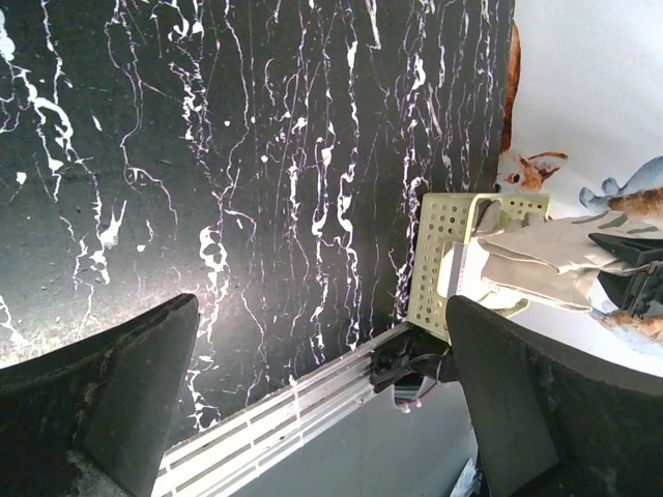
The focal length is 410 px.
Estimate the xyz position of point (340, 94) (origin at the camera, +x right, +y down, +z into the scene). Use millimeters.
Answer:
(18, -166, 428)

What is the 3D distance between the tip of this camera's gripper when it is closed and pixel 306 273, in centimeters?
30.1

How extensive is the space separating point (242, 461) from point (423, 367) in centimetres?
28.8

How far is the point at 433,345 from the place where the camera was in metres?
0.597

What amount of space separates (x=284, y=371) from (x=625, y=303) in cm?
40.6

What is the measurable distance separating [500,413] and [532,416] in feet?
0.057

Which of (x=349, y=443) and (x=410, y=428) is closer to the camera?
(x=349, y=443)

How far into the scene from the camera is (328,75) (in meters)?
0.412

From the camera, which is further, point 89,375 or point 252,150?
point 252,150

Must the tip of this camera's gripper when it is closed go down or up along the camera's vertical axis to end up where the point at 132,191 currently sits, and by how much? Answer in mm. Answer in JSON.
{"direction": "up", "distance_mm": 65}

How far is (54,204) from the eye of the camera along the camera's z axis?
0.272 metres

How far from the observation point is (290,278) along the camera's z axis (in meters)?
0.435

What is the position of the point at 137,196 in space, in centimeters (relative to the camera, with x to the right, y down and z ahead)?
(-14.2, -4.3, 30.8)

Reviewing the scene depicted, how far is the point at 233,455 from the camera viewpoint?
43.3cm

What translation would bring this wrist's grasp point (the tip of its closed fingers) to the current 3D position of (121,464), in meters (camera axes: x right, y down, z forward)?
(-0.047, 0.032, -0.054)

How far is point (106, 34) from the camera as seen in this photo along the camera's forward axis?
27.1 centimetres

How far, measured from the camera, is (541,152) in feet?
2.400

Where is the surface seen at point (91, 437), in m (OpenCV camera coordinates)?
(-0.048, 0.038, 0.083)

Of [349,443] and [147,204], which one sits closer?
[147,204]

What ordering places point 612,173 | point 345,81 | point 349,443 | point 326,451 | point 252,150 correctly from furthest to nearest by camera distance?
point 612,173, point 349,443, point 326,451, point 345,81, point 252,150

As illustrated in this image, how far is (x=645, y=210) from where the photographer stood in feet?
2.088

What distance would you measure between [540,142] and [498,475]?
759mm

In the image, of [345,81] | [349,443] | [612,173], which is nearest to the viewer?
[345,81]

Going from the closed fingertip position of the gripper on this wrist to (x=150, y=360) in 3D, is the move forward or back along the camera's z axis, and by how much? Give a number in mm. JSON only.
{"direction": "back", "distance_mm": 39}

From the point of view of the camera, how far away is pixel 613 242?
18.98 inches

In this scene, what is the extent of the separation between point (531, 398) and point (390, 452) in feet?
2.155

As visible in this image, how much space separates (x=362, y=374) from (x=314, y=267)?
0.200 m
